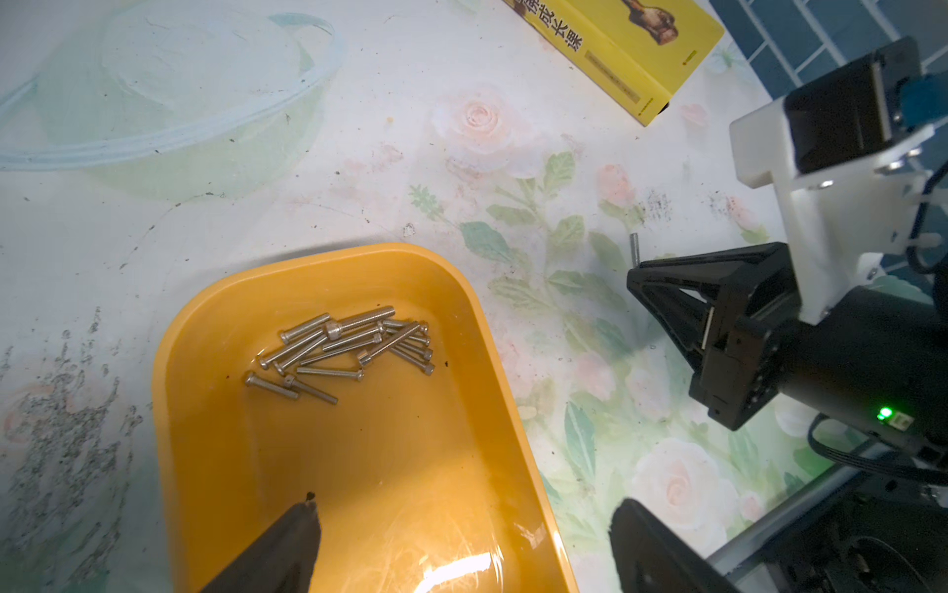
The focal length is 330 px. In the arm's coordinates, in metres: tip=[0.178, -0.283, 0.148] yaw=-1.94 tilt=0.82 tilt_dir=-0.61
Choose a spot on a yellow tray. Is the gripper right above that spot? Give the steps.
Yellow tray: pixel (413, 460)
Where the gripper would land: (411, 465)
Offset right in the picture: about 0.001 m
Offset up in the picture: about 0.003 m
Picture right, in the arm's axes = (cos(yaw), sin(yaw)) = (cos(-1.94), sin(-1.94)) = (-0.361, -0.933)
Picture up, in the arm's axes = (-sin(yaw), cos(yaw)) = (0.933, -0.361)
Move = offset right * picture right + offset up * picture up = 0.001 * (-0.361, -0.933) + 0.003 * (0.933, -0.361) = (0.002, -0.002) m
New position = tip + move = (0.178, -0.283) + (0.002, -0.002) = (0.180, -0.285) m
Length of the move = sqrt(0.002^2 + (-0.002)^2) = 0.003 m
Lined up (within 0.02 m)? 0.003 < 0.02, so yes
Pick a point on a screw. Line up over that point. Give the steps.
Screw: pixel (252, 379)
Where the gripper would land: (411, 465)
Offset right in the picture: about -0.104 m
Offset up in the picture: about 0.049 m
Picture right, in the arm's axes = (cos(yaw), sin(yaw)) = (cos(-1.94), sin(-1.94)) = (-0.361, -0.933)
Picture up, in the arm's axes = (-sin(yaw), cos(yaw)) = (0.933, -0.361)
Move = offset right * picture right + offset up * picture up = -0.104 * (-0.361, -0.933) + 0.049 * (0.933, -0.361) = (0.083, 0.079) m
New position = tip + move = (0.178, -0.283) + (0.083, 0.079) = (0.261, -0.204) m
Length of the move = sqrt(0.083^2 + 0.079^2) = 0.115 m
Lined up to begin with (within 0.02 m)? 0.115 >= 0.02, so no
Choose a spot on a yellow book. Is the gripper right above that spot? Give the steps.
Yellow book: pixel (637, 46)
Where the gripper would land: (411, 465)
Offset right in the picture: about 0.213 m
Offset up in the picture: about 0.378 m
Picture right, in the arm's axes = (cos(yaw), sin(yaw)) = (cos(-1.94), sin(-1.94)) = (-0.361, -0.933)
Picture up, in the arm's axes = (-sin(yaw), cos(yaw)) = (0.933, -0.361)
Move = offset right * picture right + offset up * picture up = 0.213 * (-0.361, -0.933) + 0.378 * (0.933, -0.361) = (0.276, -0.335) m
New position = tip + move = (0.178, -0.283) + (0.276, -0.335) = (0.454, -0.618) m
Length of the move = sqrt(0.276^2 + (-0.335)^2) = 0.434 m
Lined up (within 0.02 m)? 0.434 >= 0.02, so no
